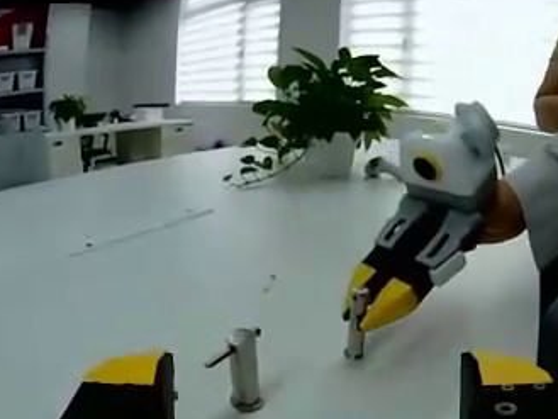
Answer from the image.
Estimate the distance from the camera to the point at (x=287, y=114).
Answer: Roughly 88.6 cm.
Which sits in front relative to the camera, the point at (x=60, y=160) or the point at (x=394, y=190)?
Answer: The point at (x=394, y=190) is nearer.
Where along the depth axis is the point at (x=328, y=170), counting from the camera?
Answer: Maybe 94.9 cm.
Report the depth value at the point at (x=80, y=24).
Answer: Somewhere near 418.4 cm.
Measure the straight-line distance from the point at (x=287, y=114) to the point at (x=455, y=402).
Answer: approx 77.7 cm
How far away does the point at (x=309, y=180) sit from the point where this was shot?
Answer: Close to 95.2 cm.
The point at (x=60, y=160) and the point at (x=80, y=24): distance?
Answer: ~315.9 cm
